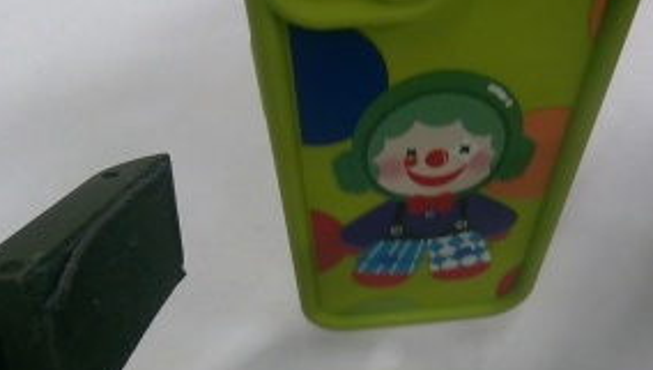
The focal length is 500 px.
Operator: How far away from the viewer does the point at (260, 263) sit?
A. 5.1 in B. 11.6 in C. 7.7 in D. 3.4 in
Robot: C. 7.7 in
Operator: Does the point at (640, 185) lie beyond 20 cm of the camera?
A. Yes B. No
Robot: A. Yes
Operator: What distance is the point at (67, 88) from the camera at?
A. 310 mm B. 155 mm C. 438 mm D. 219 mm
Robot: D. 219 mm
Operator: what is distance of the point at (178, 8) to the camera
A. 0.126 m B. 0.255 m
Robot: B. 0.255 m
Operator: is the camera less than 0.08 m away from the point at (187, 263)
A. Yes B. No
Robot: B. No
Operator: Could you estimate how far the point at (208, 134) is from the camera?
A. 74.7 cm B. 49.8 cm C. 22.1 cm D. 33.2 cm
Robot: C. 22.1 cm
